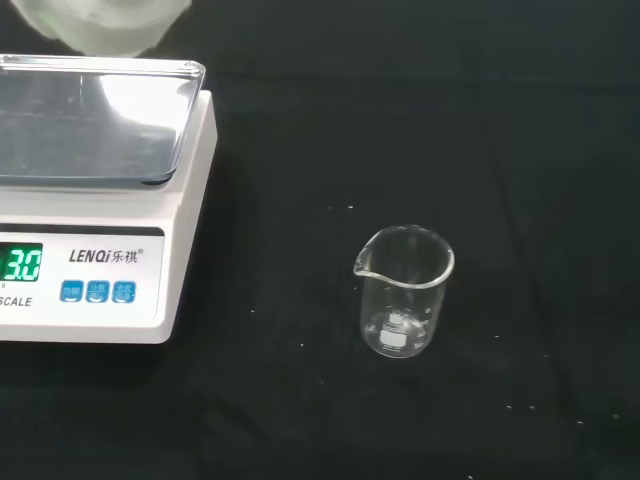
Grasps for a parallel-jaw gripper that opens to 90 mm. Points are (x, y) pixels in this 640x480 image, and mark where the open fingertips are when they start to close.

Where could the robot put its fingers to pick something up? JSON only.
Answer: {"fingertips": [[340, 271], [462, 298]]}

